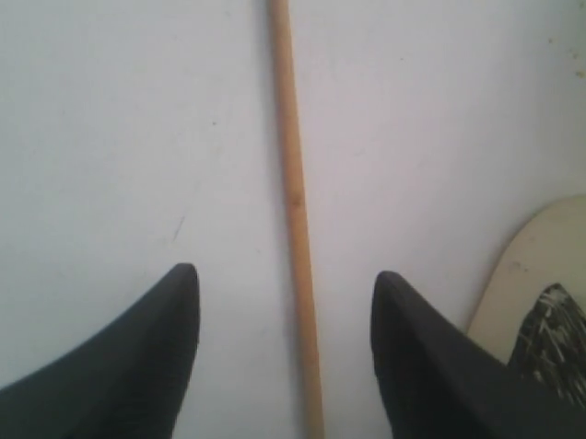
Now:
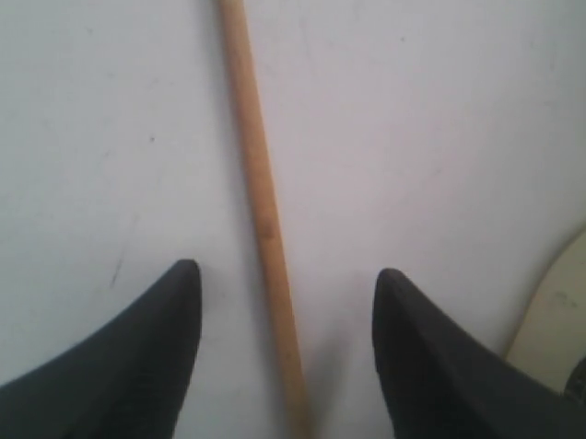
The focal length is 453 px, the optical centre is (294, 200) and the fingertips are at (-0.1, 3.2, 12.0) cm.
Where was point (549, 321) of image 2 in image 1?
[506, 287]
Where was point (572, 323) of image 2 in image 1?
[524, 285]
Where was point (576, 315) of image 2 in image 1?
[527, 278]
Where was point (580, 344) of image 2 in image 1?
[529, 301]
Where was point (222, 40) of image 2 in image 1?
[274, 51]
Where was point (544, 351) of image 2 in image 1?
[501, 310]
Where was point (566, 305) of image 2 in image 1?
[519, 271]
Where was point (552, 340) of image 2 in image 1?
[508, 301]
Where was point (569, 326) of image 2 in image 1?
[521, 288]
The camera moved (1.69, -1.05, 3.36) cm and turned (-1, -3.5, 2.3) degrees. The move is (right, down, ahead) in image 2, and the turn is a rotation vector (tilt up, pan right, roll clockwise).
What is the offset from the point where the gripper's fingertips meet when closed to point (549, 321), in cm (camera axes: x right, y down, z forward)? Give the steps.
In image 1: (506, 287)
Lens distortion: small
With the camera's turn undone = (506, 287) rotated by (1, 3.5, -2.3) degrees = (543, 272)
Parallax in y = 272 - 321 = -49 px
Pixels from centre = 272 - 200 = 72 px
Depth = (focal length * move down - pixels from centre * move ahead) / parallax = (453 * (-1.05) - 72 * 3.36) / (-49) = (-475.65 - 241.92) / (-49) = -717.57 / (-49) = 14.6 cm
Right of the camera = (x - centre x) * depth / focal length = (549 - 294) * 14.6 / 453 = 8.2 cm
Down from the camera = (y - centre y) * depth / focal length = (321 - 200) * 14.6 / 453 = 3.9 cm
Offset = (right, down, depth) - fingertips = (8.2, 3.9, 14.6) - (-0.1, 3.2, 12.0) = (8.3, 0.7, 2.6) cm
Between the fingers? no
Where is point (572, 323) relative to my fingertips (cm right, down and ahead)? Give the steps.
In image 1: (524, 285)
Lens distortion: small
With the camera's turn undone = (524, 285) rotated by (1, 3.5, -2.3) degrees = (562, 269)
Parallax in y = 269 - 323 = -54 px
Pixels from centre = 269 - 200 = 69 px
Depth = (focal length * move down - pixels from centre * move ahead) / parallax = (453 * (-1.05) - 69 * 3.36) / (-54) = (-475.65 - 231.84) / (-54) = -707.49 / (-54) = 13.1 cm
Right of the camera = (x - centre x) * depth / focal length = (572 - 294) * 13.1 / 453 = 8.0 cm
Down from the camera = (y - centre y) * depth / focal length = (323 - 200) * 13.1 / 453 = 3.6 cm
Offset = (right, down, depth) - fingertips = (8.0, 3.6, 13.1) - (-0.1, 3.2, 12.0) = (8.1, 0.4, 1.1) cm
Between the fingers? no
